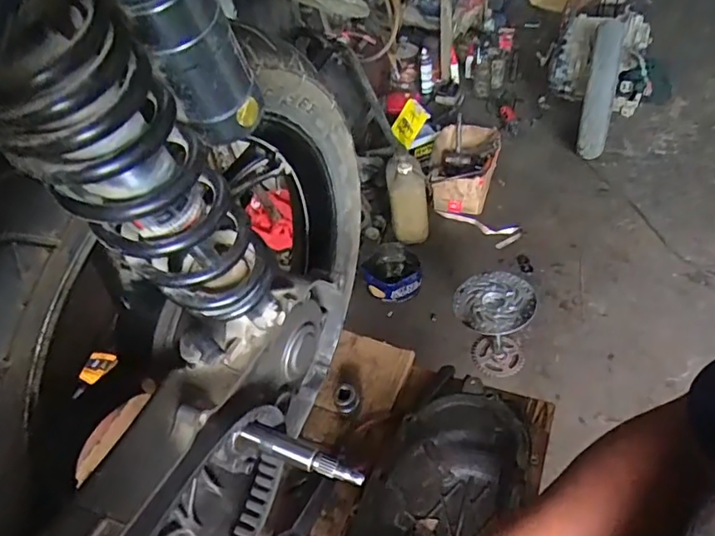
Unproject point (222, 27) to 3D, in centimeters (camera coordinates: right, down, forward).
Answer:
(-6.1, -11.0, 25.0)

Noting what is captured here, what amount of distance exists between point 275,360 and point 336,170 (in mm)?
219

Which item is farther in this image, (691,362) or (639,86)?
(639,86)

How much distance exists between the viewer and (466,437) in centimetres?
56.2

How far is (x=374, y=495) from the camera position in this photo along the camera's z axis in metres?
0.580

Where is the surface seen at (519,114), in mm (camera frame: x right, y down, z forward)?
(779, -736, 2505)

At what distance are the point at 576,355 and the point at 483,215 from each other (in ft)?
2.563

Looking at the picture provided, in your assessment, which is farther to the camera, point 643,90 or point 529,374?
point 643,90

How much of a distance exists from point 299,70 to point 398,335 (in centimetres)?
140.2

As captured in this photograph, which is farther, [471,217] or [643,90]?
[643,90]

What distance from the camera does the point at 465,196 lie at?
193.1 centimetres

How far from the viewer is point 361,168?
1979mm

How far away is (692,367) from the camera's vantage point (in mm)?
1430

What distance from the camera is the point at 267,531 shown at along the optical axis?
2.007ft

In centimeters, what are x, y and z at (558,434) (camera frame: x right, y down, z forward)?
(52.9, 43.8, 136.4)

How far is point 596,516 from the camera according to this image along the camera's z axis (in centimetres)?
35.1

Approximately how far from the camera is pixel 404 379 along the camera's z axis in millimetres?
708

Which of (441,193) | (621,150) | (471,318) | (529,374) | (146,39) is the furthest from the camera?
(621,150)

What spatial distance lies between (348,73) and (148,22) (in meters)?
1.680

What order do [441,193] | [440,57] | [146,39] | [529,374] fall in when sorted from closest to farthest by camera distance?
[146,39]
[529,374]
[441,193]
[440,57]

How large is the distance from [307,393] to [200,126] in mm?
290

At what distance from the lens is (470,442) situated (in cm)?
56.5

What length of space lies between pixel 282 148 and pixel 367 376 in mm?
339
